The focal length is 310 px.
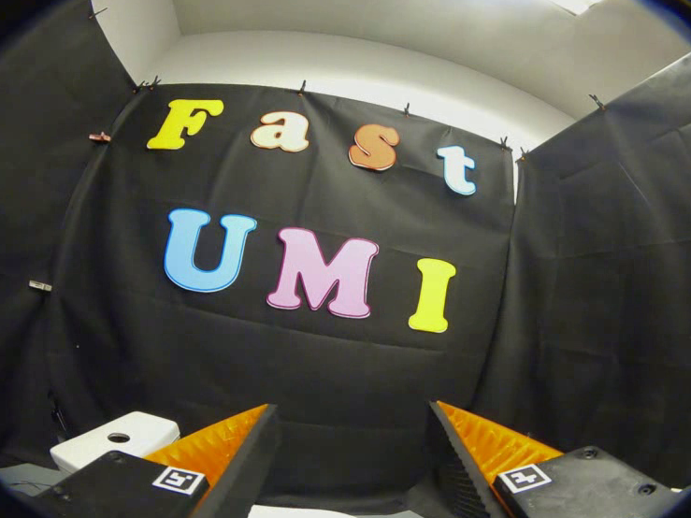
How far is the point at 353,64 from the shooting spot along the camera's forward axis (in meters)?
1.455

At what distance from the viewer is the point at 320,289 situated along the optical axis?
1026 millimetres

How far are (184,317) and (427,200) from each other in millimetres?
1068

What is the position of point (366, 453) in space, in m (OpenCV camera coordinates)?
(0.069, 0.821, 0.919)

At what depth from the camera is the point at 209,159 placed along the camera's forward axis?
1.084m

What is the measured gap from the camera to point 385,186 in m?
1.216

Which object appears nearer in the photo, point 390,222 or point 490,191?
point 390,222

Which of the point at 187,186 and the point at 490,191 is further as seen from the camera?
the point at 490,191

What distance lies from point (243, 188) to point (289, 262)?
1.221 feet

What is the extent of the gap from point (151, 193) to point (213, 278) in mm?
486

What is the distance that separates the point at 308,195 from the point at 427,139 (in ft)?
2.298

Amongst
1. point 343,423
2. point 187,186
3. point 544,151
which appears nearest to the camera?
point 343,423

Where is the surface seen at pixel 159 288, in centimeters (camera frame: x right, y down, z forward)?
(-63.3, 10.3, 90.0)

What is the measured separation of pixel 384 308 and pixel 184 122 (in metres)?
1.256

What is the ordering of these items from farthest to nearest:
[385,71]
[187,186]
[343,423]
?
[385,71]
[187,186]
[343,423]

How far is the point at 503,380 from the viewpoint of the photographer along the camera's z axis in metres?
1.003

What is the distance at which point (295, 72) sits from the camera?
1.345 meters

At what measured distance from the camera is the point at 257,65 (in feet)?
4.326

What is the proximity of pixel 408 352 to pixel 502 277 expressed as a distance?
59.2cm

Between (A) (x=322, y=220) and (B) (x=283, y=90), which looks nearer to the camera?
(A) (x=322, y=220)

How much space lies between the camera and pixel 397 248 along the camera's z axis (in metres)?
1.146

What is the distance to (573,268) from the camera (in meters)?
0.883

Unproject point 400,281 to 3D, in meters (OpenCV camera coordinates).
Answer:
(0.202, 0.095, 1.110)
